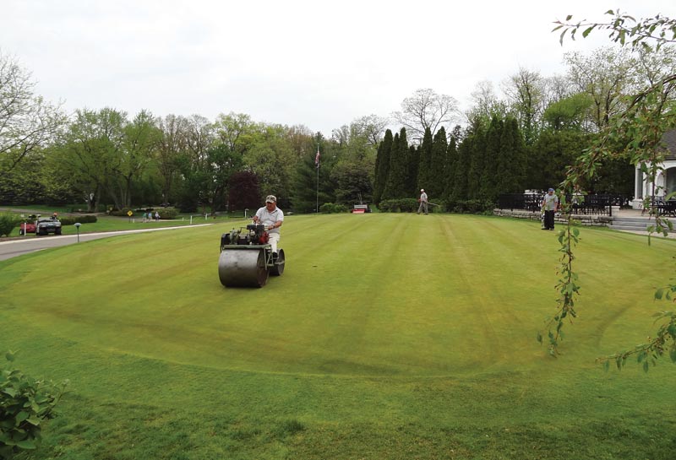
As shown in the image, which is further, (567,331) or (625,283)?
(625,283)

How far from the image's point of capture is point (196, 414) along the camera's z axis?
15.5 ft

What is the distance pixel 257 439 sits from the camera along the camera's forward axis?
13.9 ft

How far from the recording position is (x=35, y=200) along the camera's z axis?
78938 millimetres

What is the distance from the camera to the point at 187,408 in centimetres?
485

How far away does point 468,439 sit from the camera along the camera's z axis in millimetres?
4207

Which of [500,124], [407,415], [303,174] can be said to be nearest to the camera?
[407,415]

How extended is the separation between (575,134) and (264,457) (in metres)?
45.5

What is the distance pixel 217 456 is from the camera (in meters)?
3.99

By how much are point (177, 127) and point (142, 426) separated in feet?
270

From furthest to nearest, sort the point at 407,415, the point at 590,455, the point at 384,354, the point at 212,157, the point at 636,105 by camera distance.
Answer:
the point at 212,157, the point at 384,354, the point at 407,415, the point at 590,455, the point at 636,105

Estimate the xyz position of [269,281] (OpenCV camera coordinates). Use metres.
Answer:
(-1.58, 1.20, 10.12)

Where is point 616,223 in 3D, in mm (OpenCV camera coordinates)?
(14237, -346, 22312)

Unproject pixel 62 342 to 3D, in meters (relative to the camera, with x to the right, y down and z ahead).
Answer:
(-4.37, 1.79, 6.93)

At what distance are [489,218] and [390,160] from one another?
17961 millimetres

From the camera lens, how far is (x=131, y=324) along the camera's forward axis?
7762 millimetres

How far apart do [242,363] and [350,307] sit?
2673 millimetres

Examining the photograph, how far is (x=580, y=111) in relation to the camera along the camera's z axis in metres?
53.2

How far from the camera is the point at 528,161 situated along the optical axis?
41750 millimetres

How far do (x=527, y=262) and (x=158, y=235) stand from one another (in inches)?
564

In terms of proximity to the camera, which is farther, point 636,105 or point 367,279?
point 367,279

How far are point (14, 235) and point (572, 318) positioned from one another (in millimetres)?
36050

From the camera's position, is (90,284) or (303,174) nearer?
(90,284)
